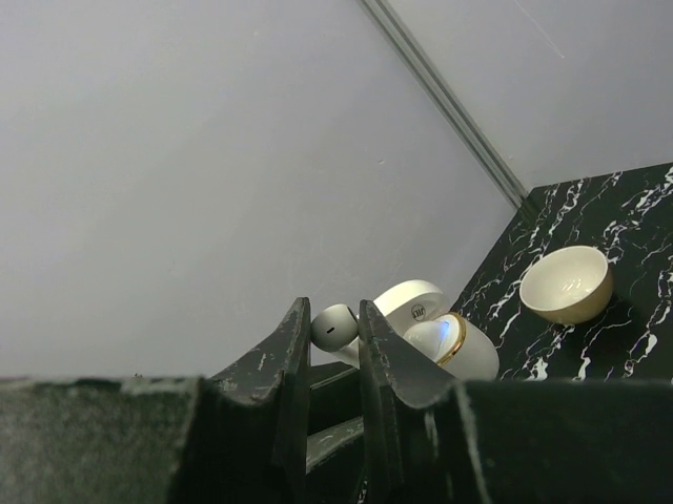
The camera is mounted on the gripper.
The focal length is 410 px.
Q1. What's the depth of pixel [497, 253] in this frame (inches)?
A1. 31.2 inches

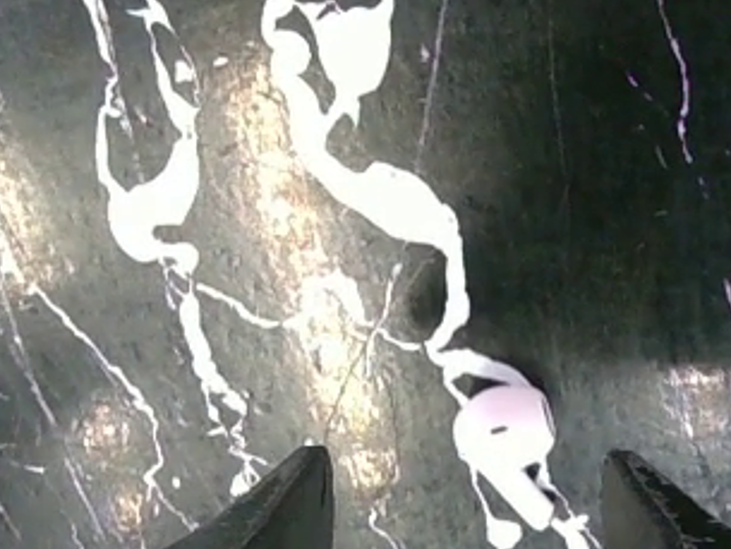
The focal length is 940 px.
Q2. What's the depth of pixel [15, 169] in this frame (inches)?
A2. 7.2 inches

